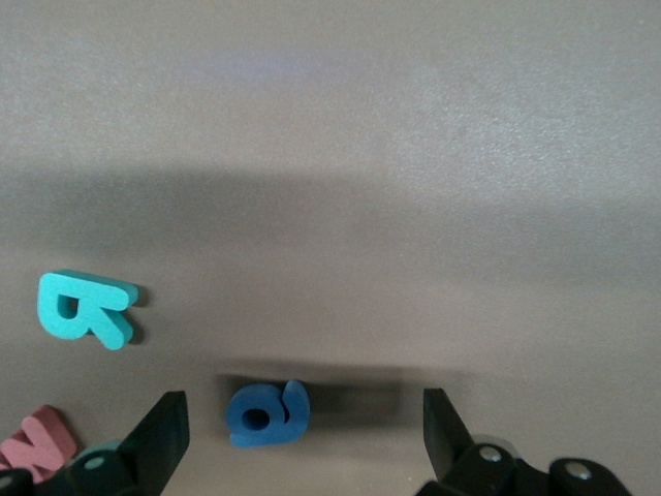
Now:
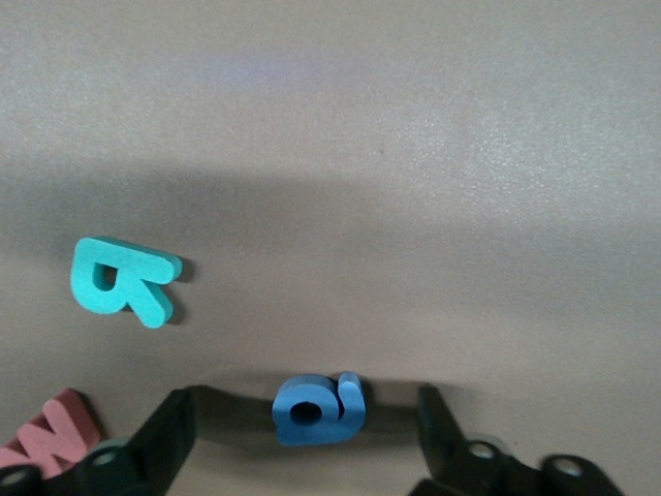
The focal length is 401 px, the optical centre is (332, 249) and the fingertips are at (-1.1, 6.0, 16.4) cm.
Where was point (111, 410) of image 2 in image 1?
[84, 423]
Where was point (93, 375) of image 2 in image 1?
[66, 392]
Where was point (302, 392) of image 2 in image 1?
[251, 400]
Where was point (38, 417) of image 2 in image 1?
[18, 433]
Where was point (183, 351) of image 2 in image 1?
[144, 368]
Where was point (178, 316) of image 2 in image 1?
[138, 337]
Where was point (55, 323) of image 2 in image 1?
[28, 349]
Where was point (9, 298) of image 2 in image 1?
out of view
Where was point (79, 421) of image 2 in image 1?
[55, 434]
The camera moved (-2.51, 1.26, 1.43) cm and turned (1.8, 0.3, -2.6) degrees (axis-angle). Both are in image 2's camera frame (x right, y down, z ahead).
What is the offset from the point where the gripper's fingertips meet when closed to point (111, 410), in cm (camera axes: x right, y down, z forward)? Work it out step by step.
Match in image 1: (84, 423)
Lens distortion: small
Corrected for the turn = (84, 423) rotated by (-1.8, -0.3, 2.6) degrees = (70, 427)
Parallax in x = 70 − 111 = -41 px
Pixels from centre = 70 − 332 = -262 px
Depth = (focal length × move right − pixels from centre × move ahead) ÷ parallax = (401 × (-2.51) − (-262) × 1.43) ÷ (-41) = (-1006.51 − (-374.66)) ÷ (-41) = -631.85 ÷ (-41) = 15.4 cm
Right of the camera ≈ -8.6 cm
Down from the camera ≈ 6.3 cm
From the fingertips = (right, down, depth) − fingertips = (-8.6, 6.3, 15.4) − (-1.1, 6.0, 16.4) = (-7.5, 0.3, -1.0) cm
Between the fingers? no
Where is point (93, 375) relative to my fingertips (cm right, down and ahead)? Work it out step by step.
Match in image 1: (66, 392)
Lens distortion: small
Corrected for the turn = (66, 392) rotated by (-1.8, -0.3, 2.6) degrees = (53, 394)
Parallax in x = 53 − 93 = -40 px
Pixels from centre = 53 − 332 = -279 px
Depth = (focal length × move right − pixels from centre × move ahead) ÷ parallax = (401 × (-2.51) − (-279) × 1.43) ÷ (-40) = (-1006.51 − (-398.97)) ÷ (-40) = -607.54 ÷ (-40) = 15.2 cm
Right of the camera = (x − centre x) × depth ÷ focal length = (93 − 332) × 15.2 ÷ 401 = -9.1 cm
Down from the camera = (y − centre y) × depth ÷ focal length = (375 − 249) × 15.2 ÷ 401 = 4.8 cm
From the fingertips = (right, down, depth) − fingertips = (-9.1, 4.8, 15.2) − (-1.1, 6.0, 16.4) = (-8.0, -1.2, -1.2) cm
Between the fingers? no
